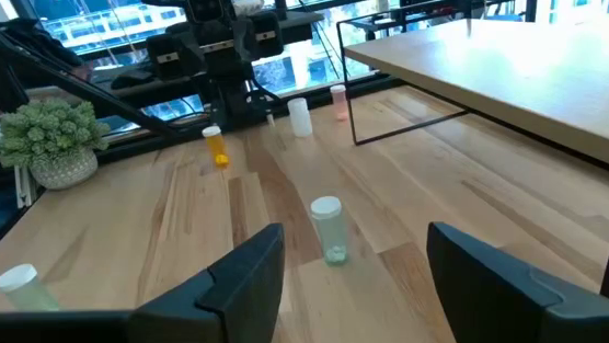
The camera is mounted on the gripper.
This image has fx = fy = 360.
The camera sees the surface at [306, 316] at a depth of twenty-eight centimetres.
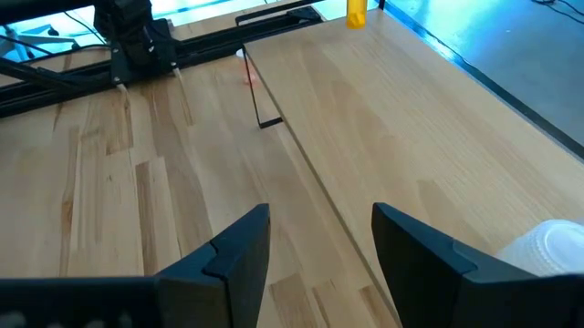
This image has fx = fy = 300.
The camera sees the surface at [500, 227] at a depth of twenty-one centimetres.
